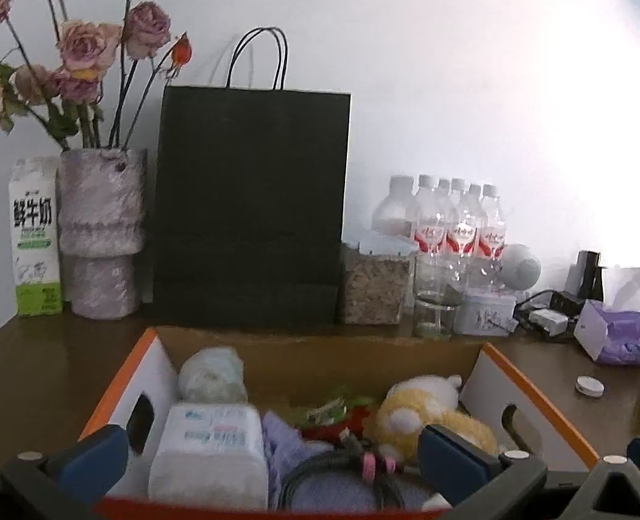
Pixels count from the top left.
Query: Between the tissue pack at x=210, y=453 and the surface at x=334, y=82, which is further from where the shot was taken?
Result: The surface at x=334, y=82.
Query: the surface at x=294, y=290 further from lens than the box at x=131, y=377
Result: Yes.
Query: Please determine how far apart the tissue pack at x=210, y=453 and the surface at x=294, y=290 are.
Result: Roughly 410 millimetres.
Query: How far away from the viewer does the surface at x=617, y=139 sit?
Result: Roughly 805 millimetres.
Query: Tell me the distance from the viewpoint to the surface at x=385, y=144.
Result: Roughly 729 millimetres.
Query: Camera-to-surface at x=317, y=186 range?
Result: Roughly 609 millimetres.
